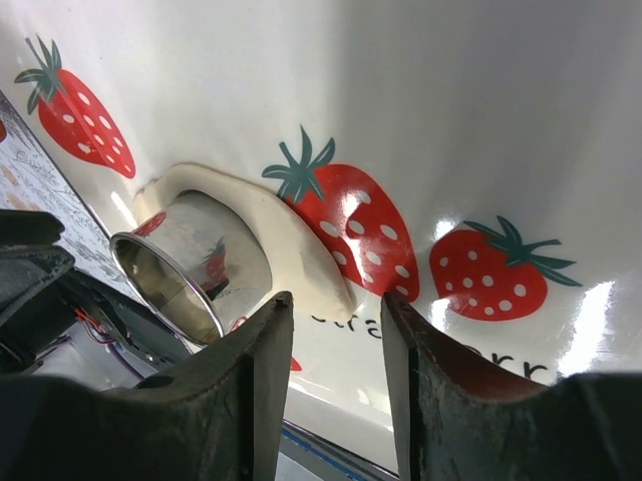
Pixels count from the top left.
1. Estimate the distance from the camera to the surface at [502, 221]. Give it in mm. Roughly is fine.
99
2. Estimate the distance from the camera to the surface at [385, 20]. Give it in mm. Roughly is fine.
90
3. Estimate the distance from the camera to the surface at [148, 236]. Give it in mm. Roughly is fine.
156
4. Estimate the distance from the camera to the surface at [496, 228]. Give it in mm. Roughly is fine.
102
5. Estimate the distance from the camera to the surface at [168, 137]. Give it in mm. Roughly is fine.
167
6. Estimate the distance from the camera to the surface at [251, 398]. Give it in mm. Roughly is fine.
79
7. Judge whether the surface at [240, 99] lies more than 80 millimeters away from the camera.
yes
